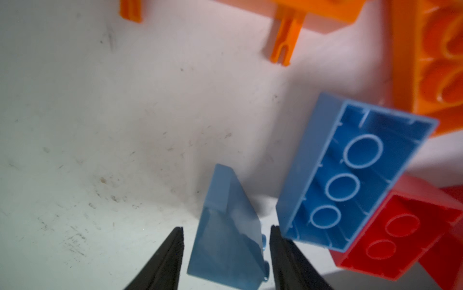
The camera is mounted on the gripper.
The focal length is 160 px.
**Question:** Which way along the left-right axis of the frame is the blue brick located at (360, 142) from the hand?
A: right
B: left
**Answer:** A

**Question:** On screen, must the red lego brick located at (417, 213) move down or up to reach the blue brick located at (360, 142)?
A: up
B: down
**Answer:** A

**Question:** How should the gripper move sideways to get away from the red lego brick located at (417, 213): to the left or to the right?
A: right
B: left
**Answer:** B

